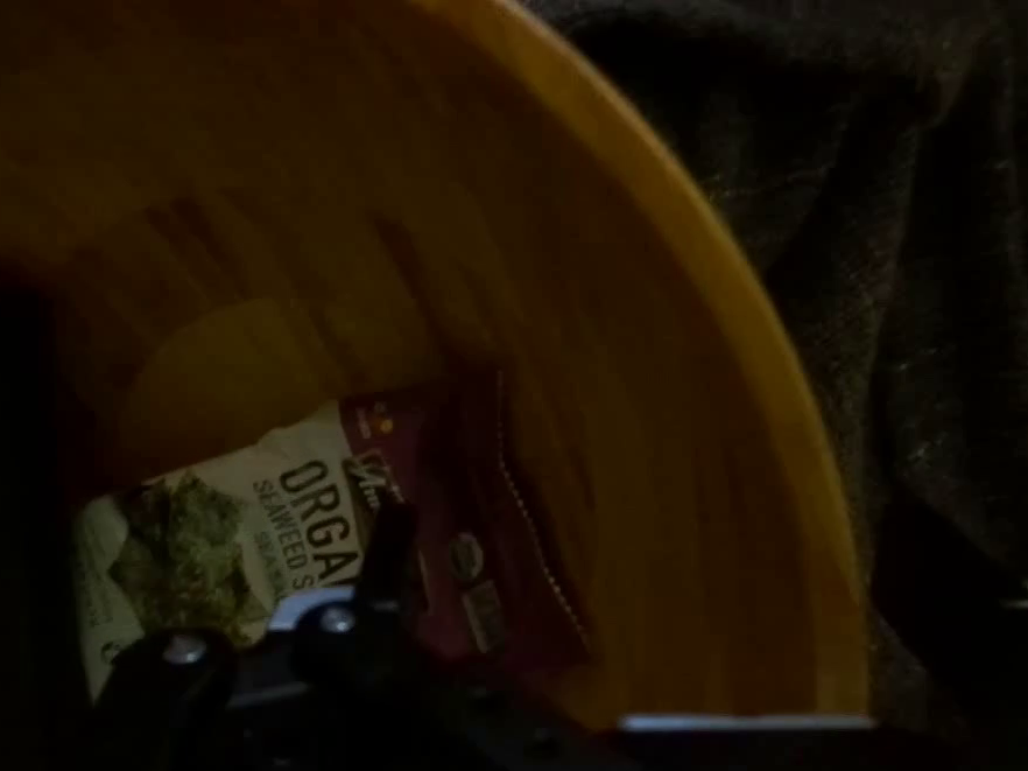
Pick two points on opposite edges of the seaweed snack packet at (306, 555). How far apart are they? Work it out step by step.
Physical size ~ 12.6 cm
Opposite edges: (77, 590), (531, 521)
Size in pixels = sqrt((531 - 77)**2 + (590 - 521)**2) = 459 px
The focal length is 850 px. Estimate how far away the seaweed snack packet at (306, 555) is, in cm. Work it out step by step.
Distance = focal length * physical size / size in pixels = 850 * 12.6 / 459 = 23.3 cm
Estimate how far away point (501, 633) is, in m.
0.230
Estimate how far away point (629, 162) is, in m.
0.110
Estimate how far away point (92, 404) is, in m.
0.243
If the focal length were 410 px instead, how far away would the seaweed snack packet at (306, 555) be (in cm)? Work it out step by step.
Distance = focal length * physical size / size in pixels = 410 * 12.6 / 459 = 11.3 cm
